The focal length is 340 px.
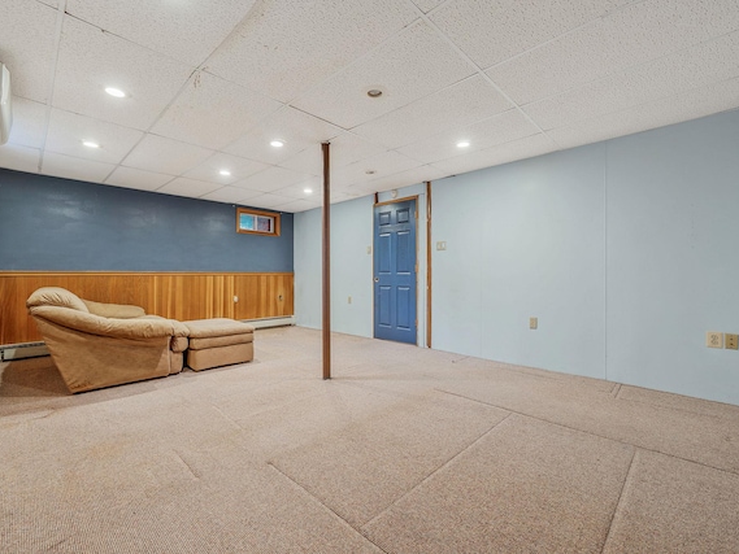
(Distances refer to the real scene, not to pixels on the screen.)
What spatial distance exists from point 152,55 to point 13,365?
13.1 ft

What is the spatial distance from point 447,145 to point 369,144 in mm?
805

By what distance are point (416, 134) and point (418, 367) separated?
244 cm

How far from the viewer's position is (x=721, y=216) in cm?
283

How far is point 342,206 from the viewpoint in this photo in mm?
6202

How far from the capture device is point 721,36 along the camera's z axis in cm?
190

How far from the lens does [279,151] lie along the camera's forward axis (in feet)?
12.0

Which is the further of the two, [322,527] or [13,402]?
[13,402]

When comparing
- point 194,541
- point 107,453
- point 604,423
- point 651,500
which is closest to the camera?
point 194,541

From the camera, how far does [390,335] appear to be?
5414 mm

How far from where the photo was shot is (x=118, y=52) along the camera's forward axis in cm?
201

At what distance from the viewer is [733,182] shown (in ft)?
9.12

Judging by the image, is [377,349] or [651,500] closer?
[651,500]

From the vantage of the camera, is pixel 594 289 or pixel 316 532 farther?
pixel 594 289

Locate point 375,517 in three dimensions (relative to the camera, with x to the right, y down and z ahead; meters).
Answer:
(0.03, 1.02, 1.44)

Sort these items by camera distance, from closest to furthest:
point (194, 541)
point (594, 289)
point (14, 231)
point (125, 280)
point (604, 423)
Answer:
point (194, 541) → point (604, 423) → point (594, 289) → point (14, 231) → point (125, 280)

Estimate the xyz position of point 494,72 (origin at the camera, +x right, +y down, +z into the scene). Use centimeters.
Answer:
(82, -134, 224)

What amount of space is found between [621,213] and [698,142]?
75cm

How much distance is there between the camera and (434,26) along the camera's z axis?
1843 millimetres

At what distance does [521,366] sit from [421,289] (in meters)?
1.67

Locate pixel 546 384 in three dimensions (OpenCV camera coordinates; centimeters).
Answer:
(168, 102, 326)

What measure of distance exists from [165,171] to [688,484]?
5508 mm

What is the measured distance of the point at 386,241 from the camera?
214 inches
